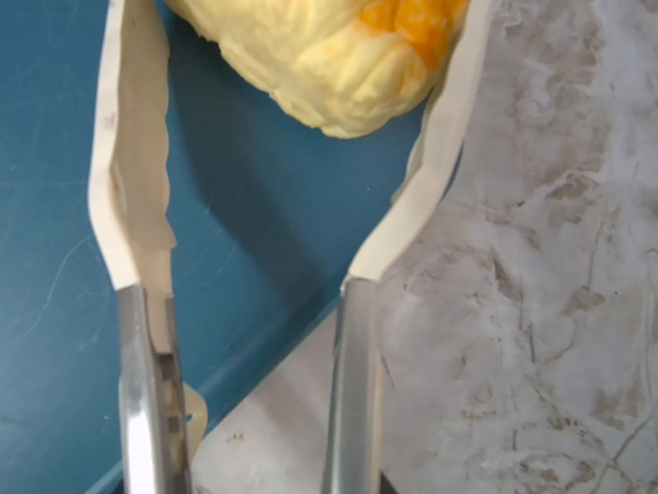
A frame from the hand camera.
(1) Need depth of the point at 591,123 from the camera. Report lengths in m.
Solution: around 0.192 m
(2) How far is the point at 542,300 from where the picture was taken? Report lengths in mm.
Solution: around 183 mm
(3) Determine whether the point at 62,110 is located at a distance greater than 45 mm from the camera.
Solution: yes
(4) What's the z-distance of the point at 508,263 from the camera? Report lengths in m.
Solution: around 0.176 m
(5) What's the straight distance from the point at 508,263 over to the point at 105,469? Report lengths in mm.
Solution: around 181 mm
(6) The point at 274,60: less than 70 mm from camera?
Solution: no
